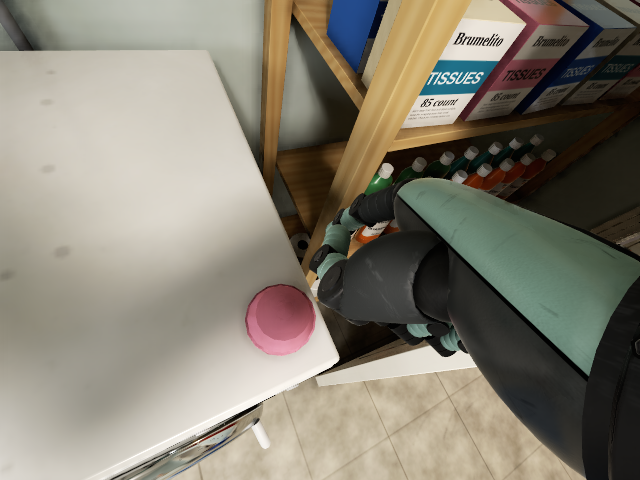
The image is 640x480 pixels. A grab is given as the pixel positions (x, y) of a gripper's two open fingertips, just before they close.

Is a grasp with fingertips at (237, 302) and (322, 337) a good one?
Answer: Yes

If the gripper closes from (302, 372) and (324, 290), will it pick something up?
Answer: No

